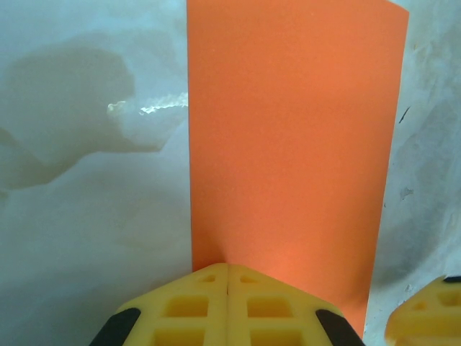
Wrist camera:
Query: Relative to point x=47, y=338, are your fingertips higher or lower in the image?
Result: higher
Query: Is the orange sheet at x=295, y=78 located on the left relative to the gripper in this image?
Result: nope
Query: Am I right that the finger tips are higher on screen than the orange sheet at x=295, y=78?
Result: nope
